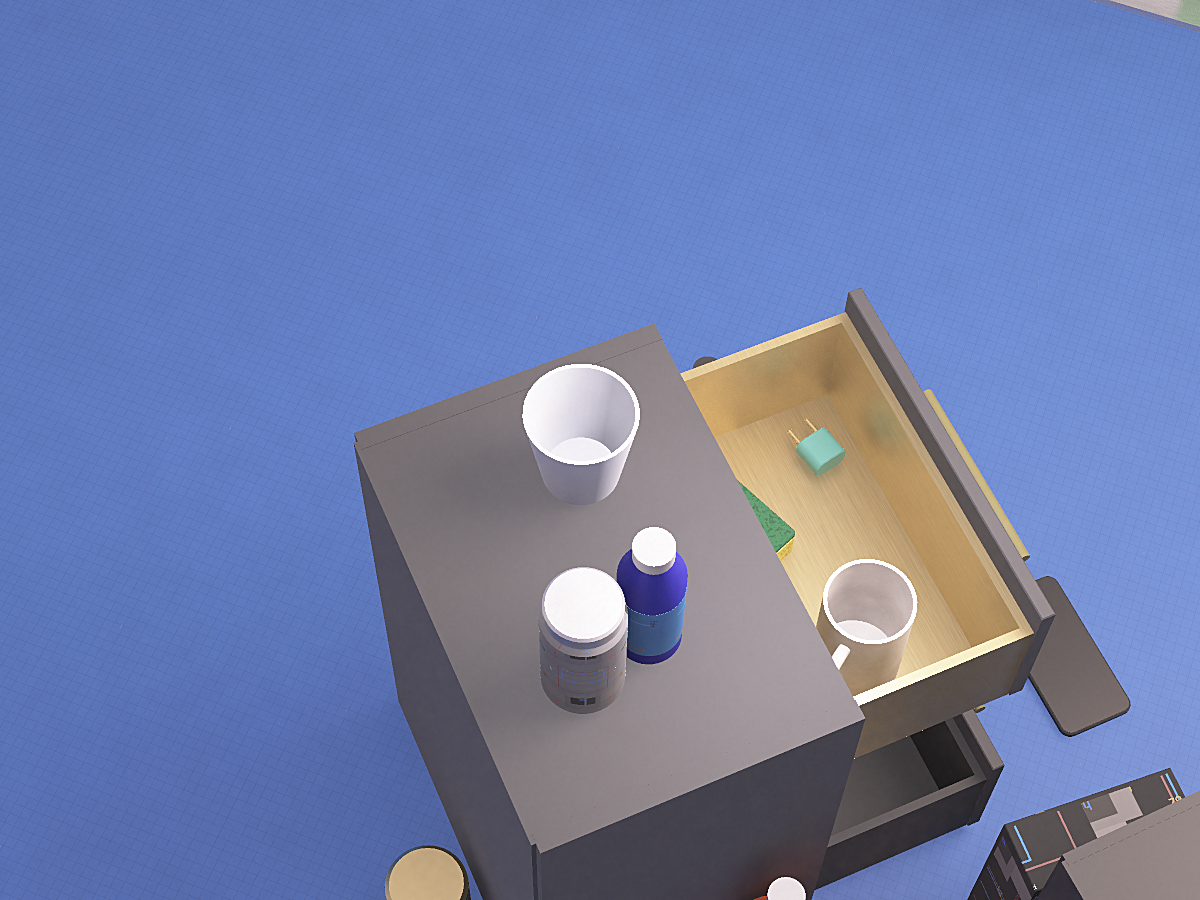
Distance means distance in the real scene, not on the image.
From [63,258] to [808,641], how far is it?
1.123 m

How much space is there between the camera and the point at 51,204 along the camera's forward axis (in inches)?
95.81

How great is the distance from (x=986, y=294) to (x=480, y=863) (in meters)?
0.869

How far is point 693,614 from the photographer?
5.368ft

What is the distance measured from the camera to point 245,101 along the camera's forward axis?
2.507 meters

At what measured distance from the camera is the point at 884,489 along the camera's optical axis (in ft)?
6.122

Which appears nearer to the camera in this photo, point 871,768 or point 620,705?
point 620,705

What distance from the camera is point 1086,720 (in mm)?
2134

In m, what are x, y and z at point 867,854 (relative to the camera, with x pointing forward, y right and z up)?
(2.012, 0.244, -0.369)

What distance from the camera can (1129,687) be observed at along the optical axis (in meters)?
2.161

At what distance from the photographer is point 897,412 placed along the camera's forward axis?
1.777 meters

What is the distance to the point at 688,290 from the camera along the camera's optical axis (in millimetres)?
2386

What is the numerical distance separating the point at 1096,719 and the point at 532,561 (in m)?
0.737

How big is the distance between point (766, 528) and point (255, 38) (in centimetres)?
106.1

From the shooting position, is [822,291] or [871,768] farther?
[822,291]

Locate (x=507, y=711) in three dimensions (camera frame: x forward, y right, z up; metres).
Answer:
(1.596, -0.067, -0.189)

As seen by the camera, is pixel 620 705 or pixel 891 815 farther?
pixel 891 815
